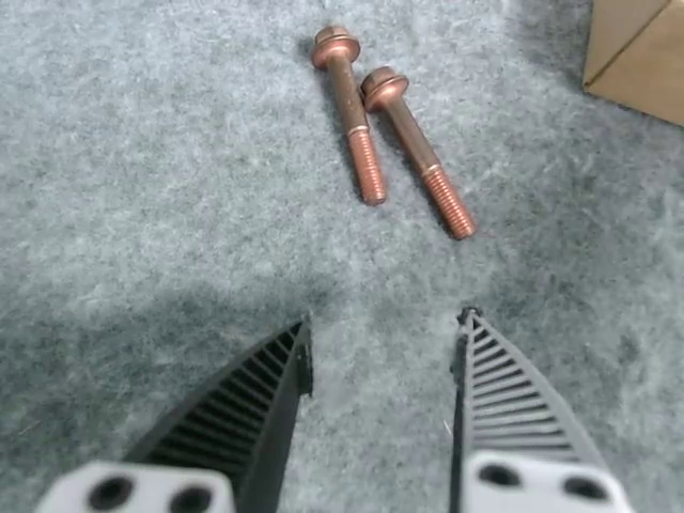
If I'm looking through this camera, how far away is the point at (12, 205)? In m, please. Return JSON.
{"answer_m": 0.169}
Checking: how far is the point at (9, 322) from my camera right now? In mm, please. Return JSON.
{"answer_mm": 156}
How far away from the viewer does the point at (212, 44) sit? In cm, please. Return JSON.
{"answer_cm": 20.4}
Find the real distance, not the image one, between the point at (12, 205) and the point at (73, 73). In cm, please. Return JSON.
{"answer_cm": 5.9}
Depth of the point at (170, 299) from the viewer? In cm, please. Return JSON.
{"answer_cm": 16.5}
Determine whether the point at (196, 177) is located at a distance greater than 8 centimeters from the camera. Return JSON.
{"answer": true}
